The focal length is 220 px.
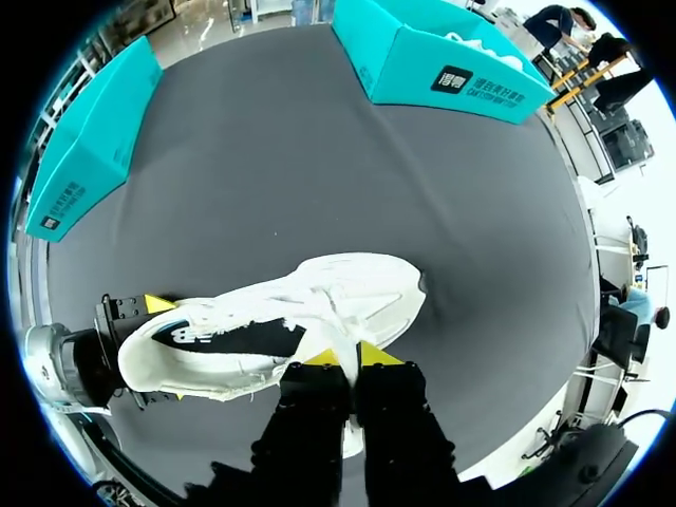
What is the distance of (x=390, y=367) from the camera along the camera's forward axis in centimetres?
8.7

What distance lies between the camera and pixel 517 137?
32.3 centimetres

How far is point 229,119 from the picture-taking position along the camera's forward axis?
0.23 m

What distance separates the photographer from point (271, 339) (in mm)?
166

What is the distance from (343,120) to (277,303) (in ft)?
0.79

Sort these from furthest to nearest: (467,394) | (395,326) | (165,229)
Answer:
(467,394) > (165,229) > (395,326)

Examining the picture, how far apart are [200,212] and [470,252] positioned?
0.34 m

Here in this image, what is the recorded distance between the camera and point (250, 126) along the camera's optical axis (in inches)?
9.04

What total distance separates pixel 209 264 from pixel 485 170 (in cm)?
40.4

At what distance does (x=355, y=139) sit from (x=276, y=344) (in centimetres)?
24.7

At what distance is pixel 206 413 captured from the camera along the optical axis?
18.6cm

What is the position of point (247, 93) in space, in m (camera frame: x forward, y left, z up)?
(0.232, 0.159, 0.248)

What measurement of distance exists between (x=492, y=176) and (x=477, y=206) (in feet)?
0.25

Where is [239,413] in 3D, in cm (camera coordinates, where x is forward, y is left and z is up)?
(19.6, 14.1, -18.8)

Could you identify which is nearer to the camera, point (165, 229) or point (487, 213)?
point (165, 229)

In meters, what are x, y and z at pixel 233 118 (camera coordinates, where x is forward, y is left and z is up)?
(0.226, 0.166, 0.194)

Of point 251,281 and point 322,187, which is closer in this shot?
point 251,281

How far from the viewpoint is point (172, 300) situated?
0.641 feet

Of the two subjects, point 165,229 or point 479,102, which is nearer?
point 165,229

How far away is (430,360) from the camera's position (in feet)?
0.80

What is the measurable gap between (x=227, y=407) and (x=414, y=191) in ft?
1.17

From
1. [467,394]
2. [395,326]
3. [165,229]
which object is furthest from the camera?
[467,394]

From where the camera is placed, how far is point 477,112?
0.30 m
